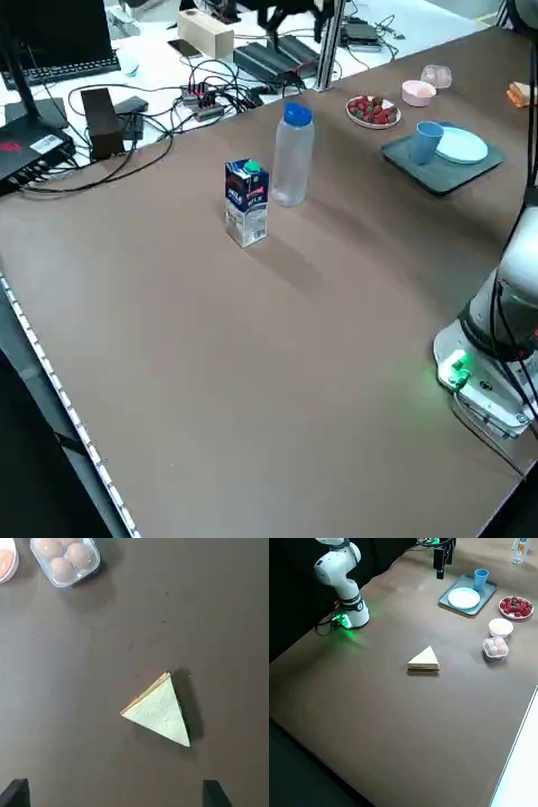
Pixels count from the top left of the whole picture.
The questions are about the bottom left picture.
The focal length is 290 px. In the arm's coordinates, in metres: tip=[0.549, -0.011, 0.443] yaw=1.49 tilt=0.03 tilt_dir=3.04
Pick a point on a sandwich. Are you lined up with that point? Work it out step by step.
Sandwich: pixel (159, 713)
Going straight down, the gripper lands at: (130, 688)
Error right in the picture ~ 0.053 m
Error up in the picture ~ -0.041 m
Picture right, in the arm's axes = (cos(yaw), sin(yaw)) = (cos(1.49), sin(1.49)) = (0.081, 0.997)
Picture up, in the arm's axes = (-sin(yaw), cos(yaw)) = (-0.997, 0.081)
Move = error right * picture right + error up * picture up = 0.053 * (0.081, 0.997) + (-0.041) * (-0.997, 0.081) = (0.045, 0.050) m
Goal = tip + move = (0.549, -0.011) + (0.045, 0.050) = (0.594, 0.039) m
Distance to move = sqrt(0.045**2 + 0.050**2) = 0.067 m
Lined up (within 0.02 m)? 0.067 >= 0.02, so no
